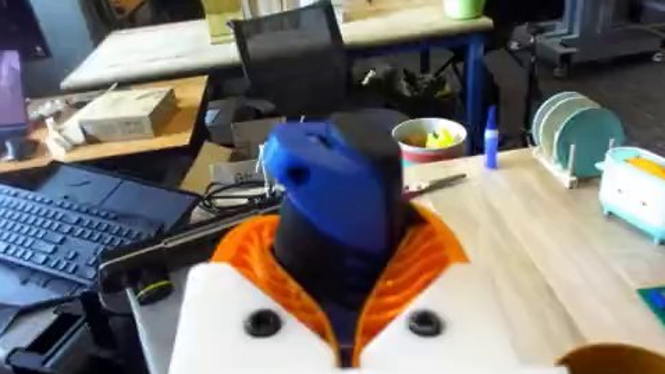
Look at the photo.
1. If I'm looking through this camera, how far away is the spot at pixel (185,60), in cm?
Roughly 186.8 cm.
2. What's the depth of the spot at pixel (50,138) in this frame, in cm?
Roughly 139.3 cm.
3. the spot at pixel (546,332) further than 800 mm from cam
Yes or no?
No.
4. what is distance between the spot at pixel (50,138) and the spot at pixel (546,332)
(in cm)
Roughly 132.5 cm.
